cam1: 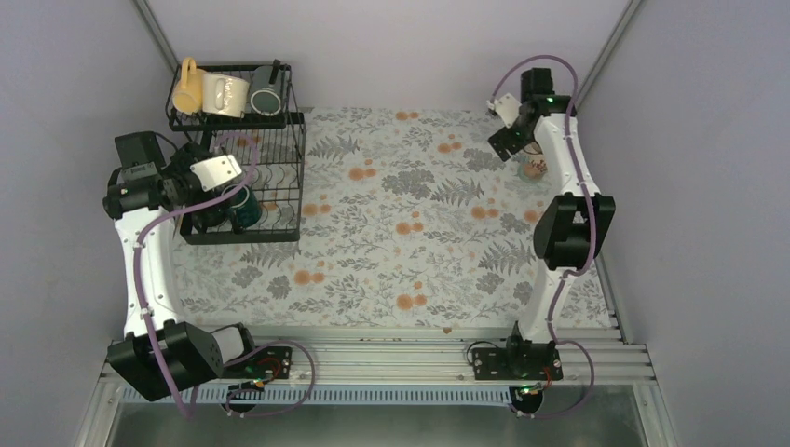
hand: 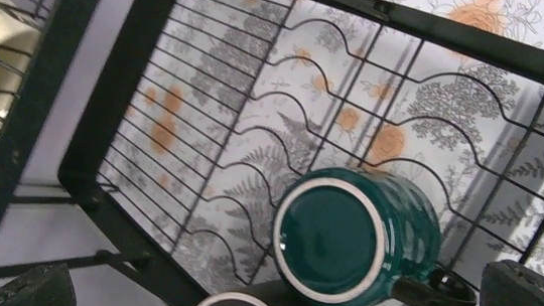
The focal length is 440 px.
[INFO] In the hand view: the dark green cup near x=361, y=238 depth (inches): 9
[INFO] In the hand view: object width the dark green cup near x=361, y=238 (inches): 3
